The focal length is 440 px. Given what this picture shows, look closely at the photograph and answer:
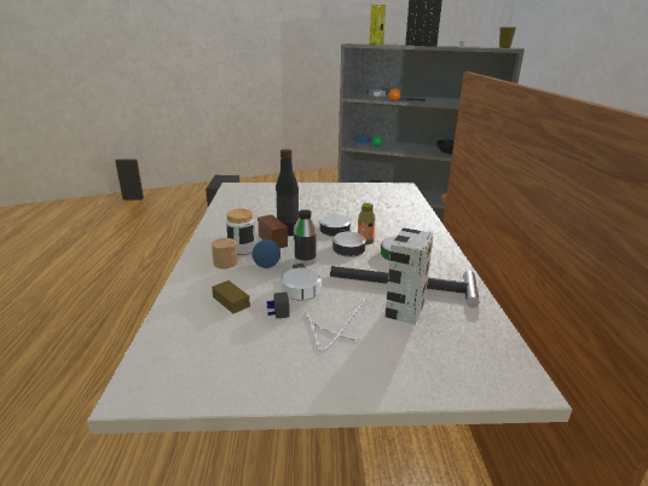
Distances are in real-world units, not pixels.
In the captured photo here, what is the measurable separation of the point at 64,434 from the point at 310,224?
1.12 meters

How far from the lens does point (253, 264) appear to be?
1.05 m

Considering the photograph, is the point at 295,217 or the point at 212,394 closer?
the point at 212,394

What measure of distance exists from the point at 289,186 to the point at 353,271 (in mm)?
306

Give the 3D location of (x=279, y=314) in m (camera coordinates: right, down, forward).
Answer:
(-0.085, 0.139, 0.848)

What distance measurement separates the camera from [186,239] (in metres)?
2.73

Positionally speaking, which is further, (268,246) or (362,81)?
(362,81)

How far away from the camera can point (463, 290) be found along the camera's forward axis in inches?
36.74

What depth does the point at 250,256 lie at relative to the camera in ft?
3.57

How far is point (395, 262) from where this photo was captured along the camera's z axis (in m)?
0.81

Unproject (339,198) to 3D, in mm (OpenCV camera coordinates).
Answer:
(51, -149, 1472)

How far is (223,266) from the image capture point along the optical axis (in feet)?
3.37

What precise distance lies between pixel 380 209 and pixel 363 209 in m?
0.27

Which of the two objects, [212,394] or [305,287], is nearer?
[212,394]

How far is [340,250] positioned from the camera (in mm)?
1090

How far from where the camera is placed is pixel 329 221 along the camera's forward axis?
1.21m

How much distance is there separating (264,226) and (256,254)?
15.4 cm
